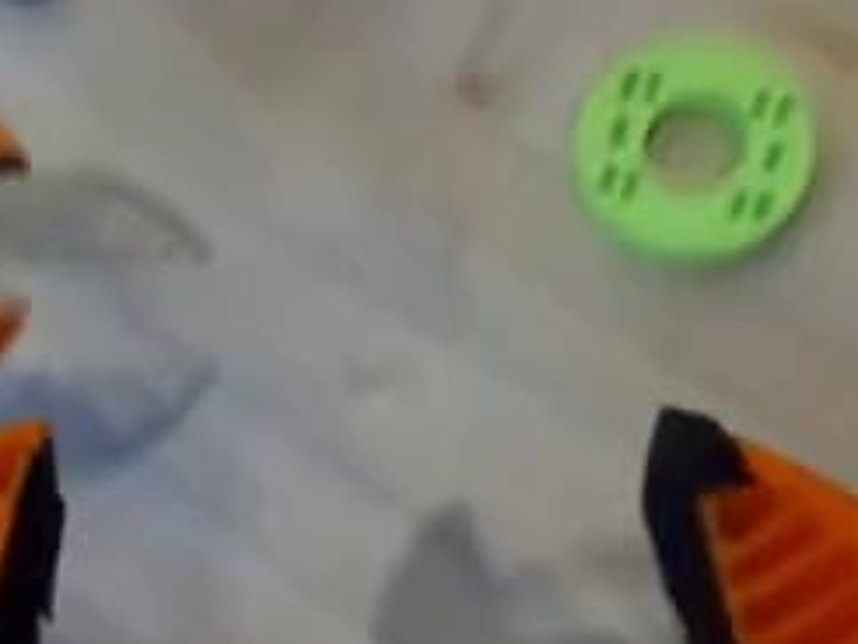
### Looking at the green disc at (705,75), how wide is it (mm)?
around 86 mm

